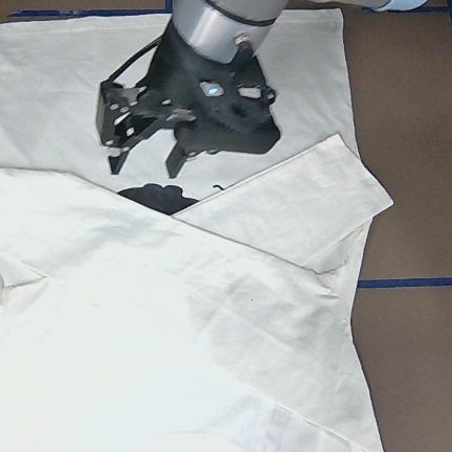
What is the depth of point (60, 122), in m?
0.911
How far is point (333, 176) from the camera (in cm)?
89.7
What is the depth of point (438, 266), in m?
0.858
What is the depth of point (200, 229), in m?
0.858
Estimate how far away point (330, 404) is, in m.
0.777
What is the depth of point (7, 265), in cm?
83.7
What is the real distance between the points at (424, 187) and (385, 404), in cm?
27.6
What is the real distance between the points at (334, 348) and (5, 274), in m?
0.383
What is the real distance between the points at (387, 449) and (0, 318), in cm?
44.2
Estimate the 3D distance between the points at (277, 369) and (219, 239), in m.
0.166
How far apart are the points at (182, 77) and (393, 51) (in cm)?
49.8
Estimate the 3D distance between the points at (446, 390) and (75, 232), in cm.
45.7
